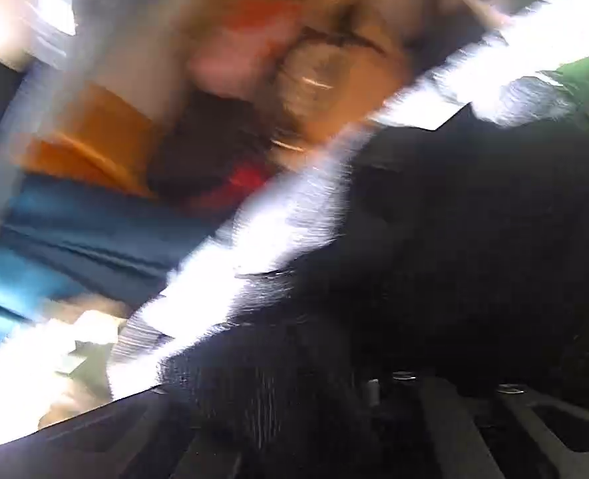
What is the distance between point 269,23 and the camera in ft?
2.25

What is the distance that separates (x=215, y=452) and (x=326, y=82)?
607mm

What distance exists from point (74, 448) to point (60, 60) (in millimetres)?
287

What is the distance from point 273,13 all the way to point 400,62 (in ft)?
0.67

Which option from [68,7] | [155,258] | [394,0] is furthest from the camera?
[394,0]

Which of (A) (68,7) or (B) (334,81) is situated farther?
(B) (334,81)

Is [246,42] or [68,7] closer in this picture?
[68,7]

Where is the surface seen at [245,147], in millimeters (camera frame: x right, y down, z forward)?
(-65, -122, 655)

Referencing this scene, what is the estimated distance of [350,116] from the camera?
2.154ft

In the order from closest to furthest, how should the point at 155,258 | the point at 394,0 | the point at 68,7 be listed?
the point at 68,7
the point at 155,258
the point at 394,0

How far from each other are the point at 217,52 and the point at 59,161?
27.2cm

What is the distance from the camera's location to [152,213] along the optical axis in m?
0.62

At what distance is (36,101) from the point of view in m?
0.32

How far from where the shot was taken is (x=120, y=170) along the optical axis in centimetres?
69.4

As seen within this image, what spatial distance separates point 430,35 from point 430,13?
5.1cm

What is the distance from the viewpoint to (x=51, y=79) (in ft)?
0.99

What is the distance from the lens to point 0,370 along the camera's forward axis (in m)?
0.59

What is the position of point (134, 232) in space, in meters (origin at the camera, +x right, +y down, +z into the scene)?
(-0.200, -0.008, 0.600)

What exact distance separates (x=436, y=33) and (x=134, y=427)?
858 mm

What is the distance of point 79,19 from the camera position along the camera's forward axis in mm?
254

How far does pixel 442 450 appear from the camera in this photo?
0.07 m

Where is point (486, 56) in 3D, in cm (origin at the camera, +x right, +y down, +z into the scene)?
(13.4, -13.0, 31.6)

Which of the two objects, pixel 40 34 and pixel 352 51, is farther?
pixel 352 51
